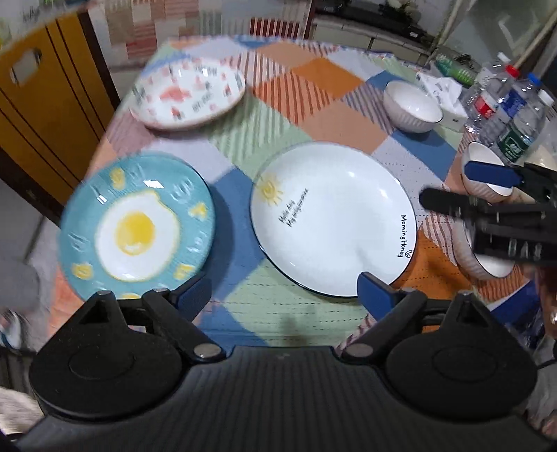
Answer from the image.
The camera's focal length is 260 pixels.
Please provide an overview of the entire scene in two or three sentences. A table covered with a patterned, multicoloured cloth holds several pieces of decorated tableware. White cups or bowls and a group of bottles stand towards the right side. Dark gripper parts occupy the lower and right portions of the view.
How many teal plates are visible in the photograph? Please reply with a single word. One
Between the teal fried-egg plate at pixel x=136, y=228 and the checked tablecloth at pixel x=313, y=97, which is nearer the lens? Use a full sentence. Measured from the camera, the closer of the checked tablecloth at pixel x=313, y=97 and the teal fried-egg plate at pixel x=136, y=228 is the teal fried-egg plate.
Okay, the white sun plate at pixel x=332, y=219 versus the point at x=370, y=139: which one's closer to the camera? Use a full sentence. Of the two, the white sun plate at pixel x=332, y=219 and the point at x=370, y=139, the one nearest the camera is the white sun plate at pixel x=332, y=219.
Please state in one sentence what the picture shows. The picture shows a black gripper above a table set with plates, white vessels and bottles.
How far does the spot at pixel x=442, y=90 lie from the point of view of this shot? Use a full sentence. The spot at pixel x=442, y=90 is at a depth of 43.0 cm.
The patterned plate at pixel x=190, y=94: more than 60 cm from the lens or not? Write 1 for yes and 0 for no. 0
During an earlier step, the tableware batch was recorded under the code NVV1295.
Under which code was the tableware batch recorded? The tableware batch was recorded under the code NVV1295.
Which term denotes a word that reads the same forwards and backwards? A palindrome
